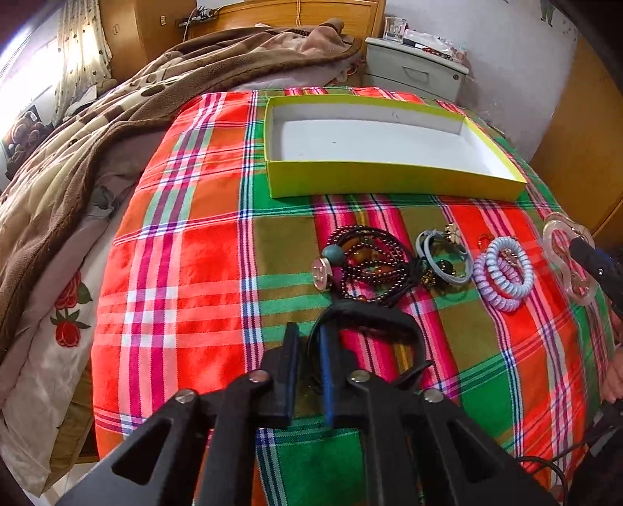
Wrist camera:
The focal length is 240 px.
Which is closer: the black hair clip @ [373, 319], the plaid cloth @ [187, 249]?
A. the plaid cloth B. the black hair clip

B.

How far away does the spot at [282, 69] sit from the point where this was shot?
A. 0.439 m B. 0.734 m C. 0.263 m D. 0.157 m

A.

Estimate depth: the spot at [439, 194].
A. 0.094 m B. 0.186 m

B.

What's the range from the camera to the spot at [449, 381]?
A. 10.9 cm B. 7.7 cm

A.

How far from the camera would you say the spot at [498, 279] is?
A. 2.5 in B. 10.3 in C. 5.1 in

C.

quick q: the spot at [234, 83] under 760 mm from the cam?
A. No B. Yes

B.

